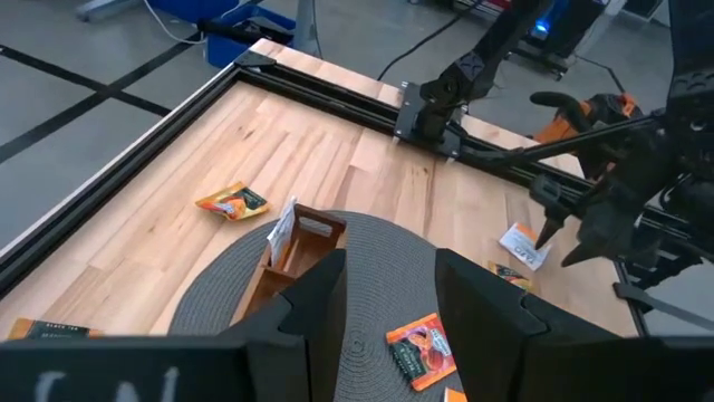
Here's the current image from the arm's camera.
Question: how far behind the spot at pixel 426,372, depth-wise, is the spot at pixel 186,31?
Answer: approximately 1.94 meters

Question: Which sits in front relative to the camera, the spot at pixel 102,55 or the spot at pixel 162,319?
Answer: the spot at pixel 162,319

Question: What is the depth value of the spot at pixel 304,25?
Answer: approximately 2.14 meters

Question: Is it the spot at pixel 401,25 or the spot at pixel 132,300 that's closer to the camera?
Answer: the spot at pixel 132,300

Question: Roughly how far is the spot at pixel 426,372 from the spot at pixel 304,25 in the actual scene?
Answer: approximately 2.19 meters

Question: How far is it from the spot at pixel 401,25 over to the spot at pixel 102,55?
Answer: approximately 2.45 meters

